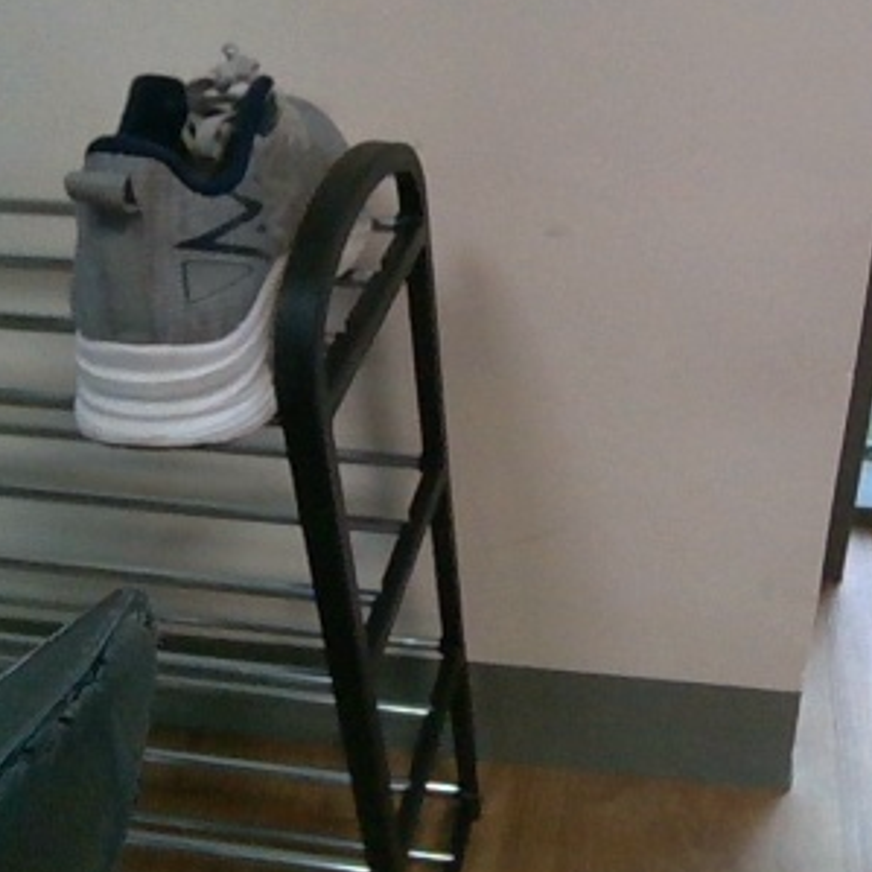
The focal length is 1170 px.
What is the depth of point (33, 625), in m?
0.798
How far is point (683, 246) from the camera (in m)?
0.627
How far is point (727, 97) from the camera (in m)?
0.579
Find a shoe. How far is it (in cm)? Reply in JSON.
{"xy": [196, 193], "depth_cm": 43.6}
